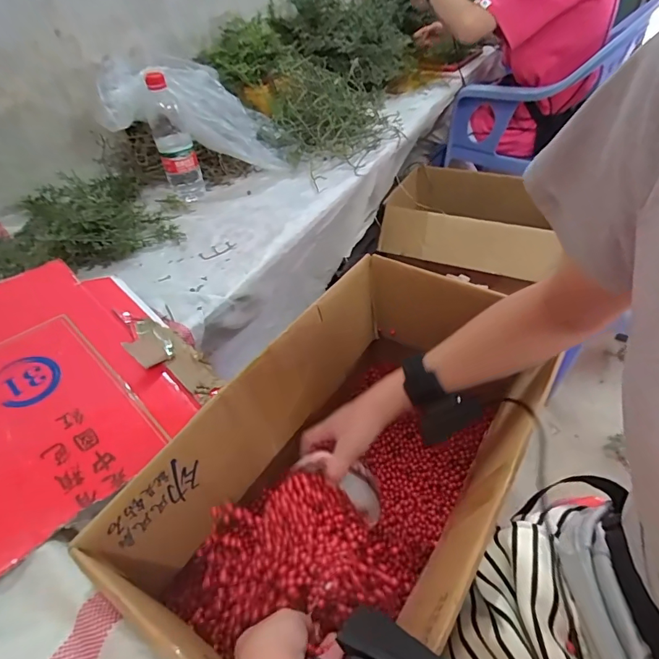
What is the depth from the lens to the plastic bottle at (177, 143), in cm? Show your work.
Edge pixels: (149, 69), (193, 201)
Actual size across the line of sight ≈ 25.7 cm
Size in the image = sqrt((193 - 149)^2 + (201 - 69)^2) = 139 px
Focal length ≈ 430 px
Depth = focal length * actual size / size in the image = 430 * 25.7 / 139 = 79.5 cm
